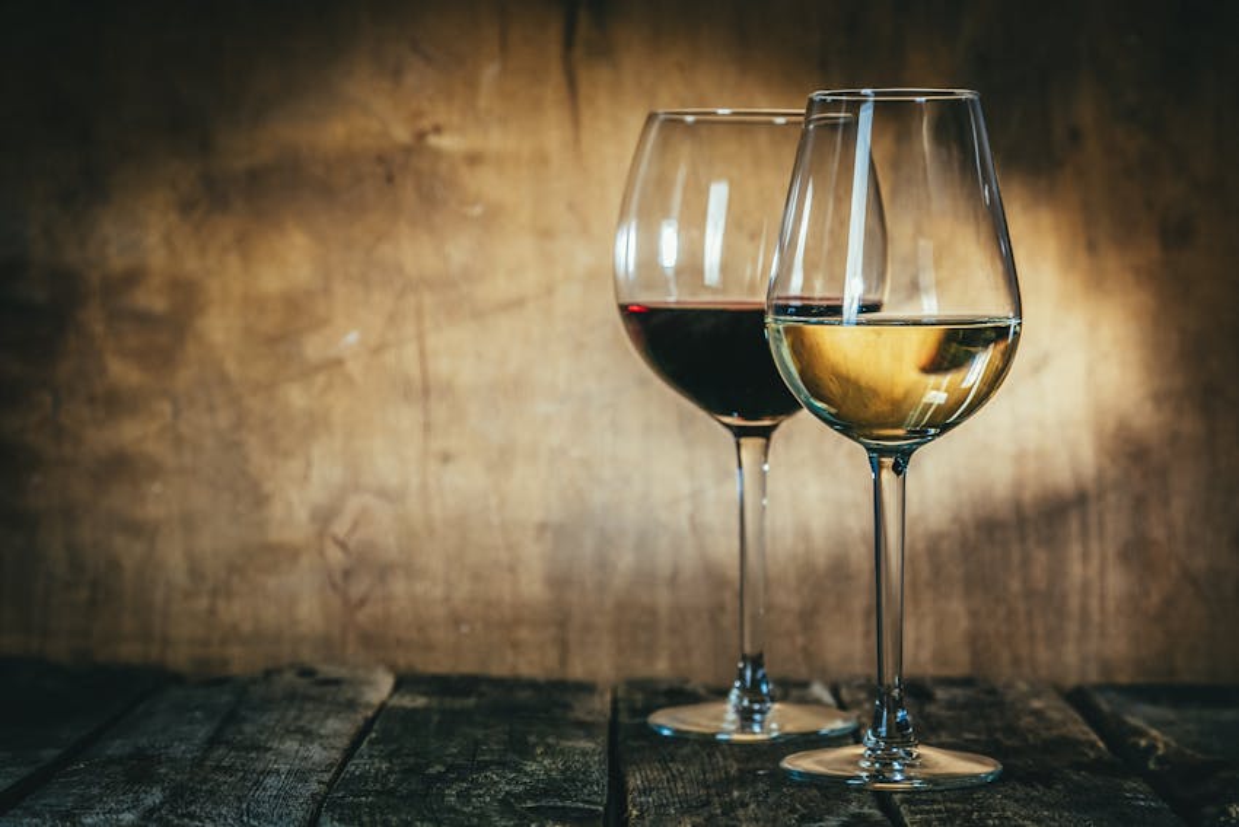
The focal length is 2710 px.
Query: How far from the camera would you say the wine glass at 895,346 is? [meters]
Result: It's about 0.838 meters away.
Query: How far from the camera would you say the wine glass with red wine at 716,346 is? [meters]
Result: It's about 0.948 meters away.
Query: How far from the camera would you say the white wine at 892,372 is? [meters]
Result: It's about 0.841 meters away.
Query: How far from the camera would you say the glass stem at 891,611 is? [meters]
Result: It's about 0.868 meters away.
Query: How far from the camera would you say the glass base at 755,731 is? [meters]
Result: It's about 0.924 meters away.
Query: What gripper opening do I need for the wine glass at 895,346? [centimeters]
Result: I'd put it at 7.7 centimeters.
